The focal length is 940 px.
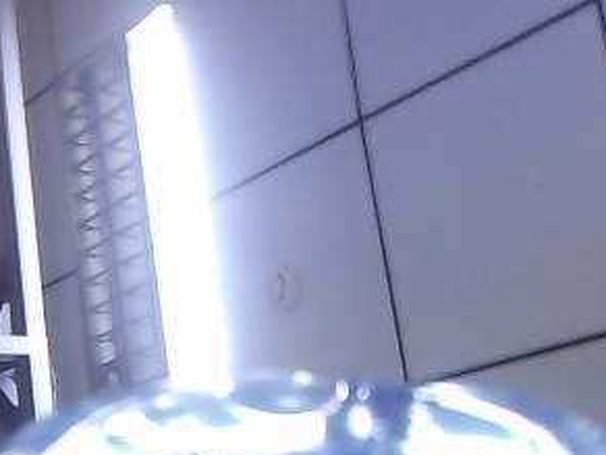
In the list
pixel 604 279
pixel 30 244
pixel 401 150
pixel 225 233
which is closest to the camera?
pixel 604 279

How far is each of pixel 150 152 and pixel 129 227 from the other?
190 mm

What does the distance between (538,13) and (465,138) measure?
23.6 cm

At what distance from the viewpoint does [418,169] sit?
1.716 metres

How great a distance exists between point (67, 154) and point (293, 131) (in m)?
0.849

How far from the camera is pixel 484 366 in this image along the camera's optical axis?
5.143ft

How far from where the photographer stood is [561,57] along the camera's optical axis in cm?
151.2

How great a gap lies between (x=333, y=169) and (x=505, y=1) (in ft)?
1.552

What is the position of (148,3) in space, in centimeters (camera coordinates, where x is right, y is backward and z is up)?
(-35.3, -235.7, 51.8)

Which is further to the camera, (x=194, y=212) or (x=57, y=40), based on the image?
(x=57, y=40)

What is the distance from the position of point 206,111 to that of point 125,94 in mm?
315

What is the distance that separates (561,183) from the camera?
58.73 inches

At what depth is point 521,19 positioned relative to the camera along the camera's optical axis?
1572 millimetres

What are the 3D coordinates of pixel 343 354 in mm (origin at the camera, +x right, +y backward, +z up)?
(77, -1828, -246)

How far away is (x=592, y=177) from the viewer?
145.0 centimetres

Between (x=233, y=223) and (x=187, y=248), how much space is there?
0.554 ft

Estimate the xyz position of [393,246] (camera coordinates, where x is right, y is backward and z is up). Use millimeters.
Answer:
(166, -1746, -33)

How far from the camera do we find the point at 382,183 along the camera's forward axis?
5.820ft

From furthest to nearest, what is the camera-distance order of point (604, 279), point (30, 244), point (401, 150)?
point (30, 244) > point (401, 150) > point (604, 279)

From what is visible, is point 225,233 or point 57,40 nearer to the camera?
point 225,233

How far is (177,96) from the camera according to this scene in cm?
225.8

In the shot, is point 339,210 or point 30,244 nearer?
point 339,210

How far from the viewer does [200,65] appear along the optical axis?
2199mm
